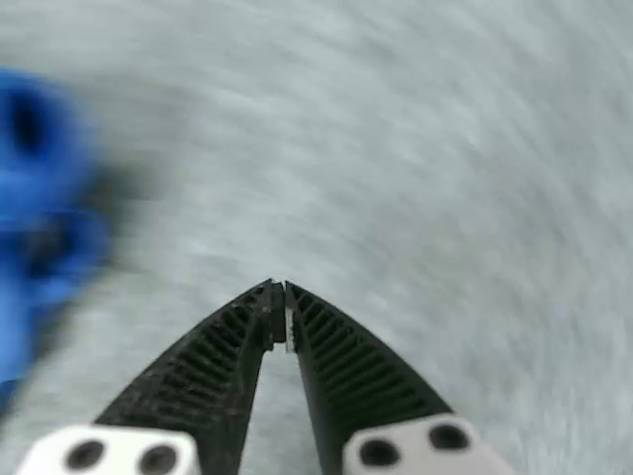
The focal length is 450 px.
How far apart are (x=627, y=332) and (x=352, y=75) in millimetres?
165

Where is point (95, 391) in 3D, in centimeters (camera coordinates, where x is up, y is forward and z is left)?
(-6.3, 17.7, 8.4)

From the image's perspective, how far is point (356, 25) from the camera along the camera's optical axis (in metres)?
0.162

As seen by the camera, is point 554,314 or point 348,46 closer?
point 348,46

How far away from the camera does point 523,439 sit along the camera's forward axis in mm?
205

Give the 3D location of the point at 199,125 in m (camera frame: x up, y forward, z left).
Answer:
(0.039, 0.163, 0.040)

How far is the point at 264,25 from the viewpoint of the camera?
6.26 inches

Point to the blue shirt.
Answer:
(35, 198)

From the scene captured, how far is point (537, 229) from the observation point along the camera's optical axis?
0.185m

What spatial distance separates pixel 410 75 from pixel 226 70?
68 mm

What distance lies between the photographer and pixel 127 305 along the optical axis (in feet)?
0.566

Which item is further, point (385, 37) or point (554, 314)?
point (554, 314)

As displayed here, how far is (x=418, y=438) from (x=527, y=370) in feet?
0.480

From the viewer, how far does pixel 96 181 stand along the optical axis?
163 millimetres

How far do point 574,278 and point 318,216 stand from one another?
0.369ft

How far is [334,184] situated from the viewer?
0.566 feet

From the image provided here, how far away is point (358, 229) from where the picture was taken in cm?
17.7
